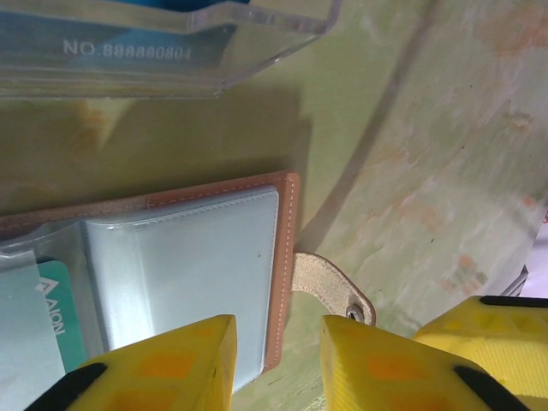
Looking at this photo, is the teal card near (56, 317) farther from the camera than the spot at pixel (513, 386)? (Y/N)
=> N
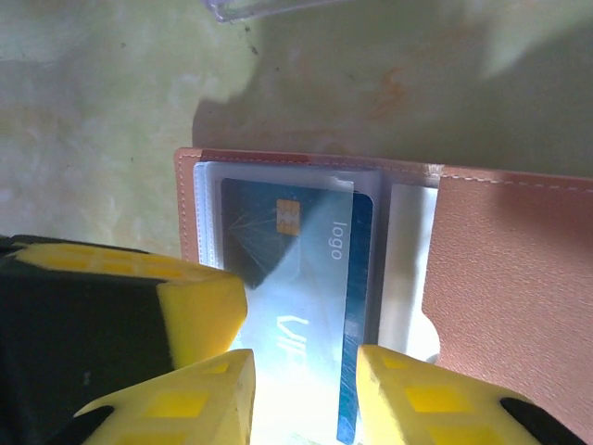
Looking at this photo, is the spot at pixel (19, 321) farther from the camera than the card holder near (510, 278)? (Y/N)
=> N
